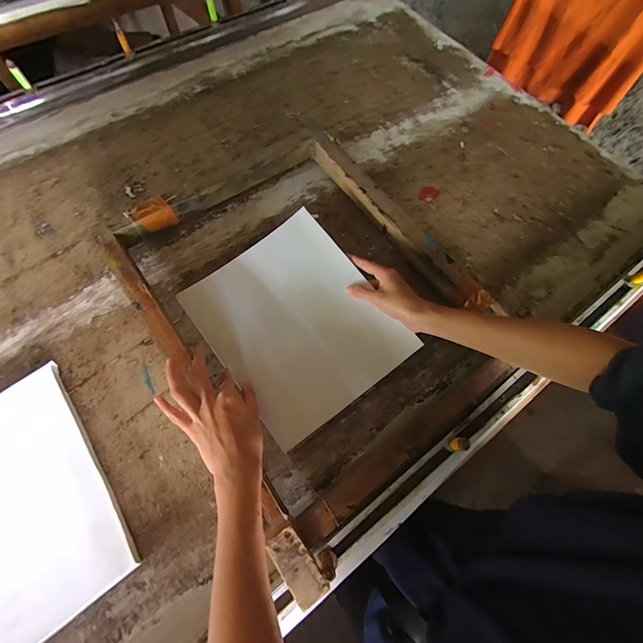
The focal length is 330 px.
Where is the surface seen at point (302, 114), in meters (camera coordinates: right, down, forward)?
(-0.037, -0.416, 0.657)

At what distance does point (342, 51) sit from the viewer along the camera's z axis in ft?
2.380

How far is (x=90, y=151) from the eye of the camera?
574mm

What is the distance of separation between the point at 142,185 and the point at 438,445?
613mm

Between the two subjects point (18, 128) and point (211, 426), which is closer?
point (211, 426)

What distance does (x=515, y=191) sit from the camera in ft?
1.945

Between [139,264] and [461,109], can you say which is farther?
[461,109]

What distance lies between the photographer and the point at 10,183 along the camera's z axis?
555mm

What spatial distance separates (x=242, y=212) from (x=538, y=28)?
4.223 ft

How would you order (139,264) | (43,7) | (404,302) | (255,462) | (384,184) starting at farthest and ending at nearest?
(43,7)
(384,184)
(139,264)
(404,302)
(255,462)

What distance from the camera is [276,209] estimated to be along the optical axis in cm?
55.9

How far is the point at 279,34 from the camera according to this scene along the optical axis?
76.6 cm

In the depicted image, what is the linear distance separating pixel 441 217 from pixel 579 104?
112.8cm

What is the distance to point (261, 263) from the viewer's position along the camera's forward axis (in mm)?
488

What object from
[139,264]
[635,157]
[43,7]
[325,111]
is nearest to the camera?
[139,264]

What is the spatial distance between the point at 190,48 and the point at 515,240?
2.453 feet

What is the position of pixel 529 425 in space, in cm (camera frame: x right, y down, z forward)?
(79.9, 39.9, 125.9)

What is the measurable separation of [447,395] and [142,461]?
1.266 ft

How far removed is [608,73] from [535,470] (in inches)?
55.53

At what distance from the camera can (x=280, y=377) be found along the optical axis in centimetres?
44.0

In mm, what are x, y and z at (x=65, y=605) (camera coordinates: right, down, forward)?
(-264, 293, 337)

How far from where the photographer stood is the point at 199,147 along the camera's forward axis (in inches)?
24.18

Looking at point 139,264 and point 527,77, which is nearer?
point 139,264
